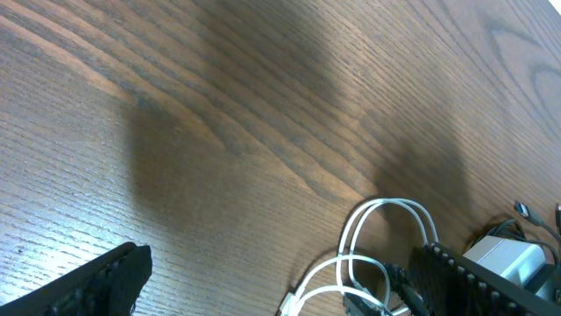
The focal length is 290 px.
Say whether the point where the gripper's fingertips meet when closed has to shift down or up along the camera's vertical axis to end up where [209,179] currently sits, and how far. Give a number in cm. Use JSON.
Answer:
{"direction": "up", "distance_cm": 2.0}

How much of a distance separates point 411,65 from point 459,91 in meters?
0.069

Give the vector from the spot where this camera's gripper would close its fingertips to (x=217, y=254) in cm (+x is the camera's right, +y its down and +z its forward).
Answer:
(-4.3, 3.0, 9.5)

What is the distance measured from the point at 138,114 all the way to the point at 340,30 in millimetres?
166

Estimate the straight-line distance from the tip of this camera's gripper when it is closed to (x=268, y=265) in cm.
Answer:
11.7

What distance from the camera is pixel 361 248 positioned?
0.776 ft

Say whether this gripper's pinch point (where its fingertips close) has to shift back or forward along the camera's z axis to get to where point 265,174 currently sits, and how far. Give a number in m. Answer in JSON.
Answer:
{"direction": "forward", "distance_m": 0.109}

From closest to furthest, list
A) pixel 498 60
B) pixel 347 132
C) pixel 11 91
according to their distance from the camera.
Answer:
pixel 11 91
pixel 347 132
pixel 498 60

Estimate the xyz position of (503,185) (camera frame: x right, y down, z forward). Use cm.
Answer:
(24.6, 3.0, 31.5)

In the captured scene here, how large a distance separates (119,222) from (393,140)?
0.716 feet

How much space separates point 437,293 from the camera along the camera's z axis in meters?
0.082

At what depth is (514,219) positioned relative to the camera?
1.023 ft

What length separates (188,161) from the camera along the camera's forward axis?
18.3cm

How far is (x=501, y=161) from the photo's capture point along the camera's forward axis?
12.36 inches

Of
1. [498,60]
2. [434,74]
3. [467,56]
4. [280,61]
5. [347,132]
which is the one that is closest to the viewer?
[280,61]

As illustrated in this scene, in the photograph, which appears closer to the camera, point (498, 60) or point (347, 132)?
point (347, 132)

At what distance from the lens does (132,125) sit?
0.171 m

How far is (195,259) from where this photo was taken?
0.605ft

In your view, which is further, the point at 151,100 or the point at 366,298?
the point at 366,298

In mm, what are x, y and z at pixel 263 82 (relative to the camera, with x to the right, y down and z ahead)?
(-14, -55, 204)

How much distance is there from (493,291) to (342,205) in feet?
0.540

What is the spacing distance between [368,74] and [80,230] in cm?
23.4

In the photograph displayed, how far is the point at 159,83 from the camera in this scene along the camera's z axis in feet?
0.582

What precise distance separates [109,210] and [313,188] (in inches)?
5.37

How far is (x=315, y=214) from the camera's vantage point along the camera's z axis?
0.720 ft

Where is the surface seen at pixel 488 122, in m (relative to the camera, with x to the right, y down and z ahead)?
(0.223, -0.039, 0.306)
